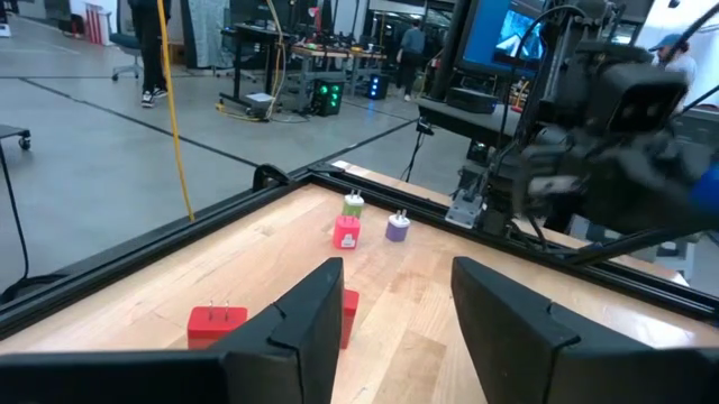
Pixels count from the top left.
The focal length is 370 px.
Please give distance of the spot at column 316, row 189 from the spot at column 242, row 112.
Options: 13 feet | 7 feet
13 feet
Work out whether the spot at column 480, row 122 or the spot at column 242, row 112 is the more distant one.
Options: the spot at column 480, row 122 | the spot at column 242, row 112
the spot at column 242, row 112
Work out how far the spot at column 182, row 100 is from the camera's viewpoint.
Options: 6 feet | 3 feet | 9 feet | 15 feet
15 feet
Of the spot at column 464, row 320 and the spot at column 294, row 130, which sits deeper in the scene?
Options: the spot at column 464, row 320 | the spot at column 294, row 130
the spot at column 294, row 130
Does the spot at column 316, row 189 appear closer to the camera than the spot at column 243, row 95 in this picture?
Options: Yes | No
Yes
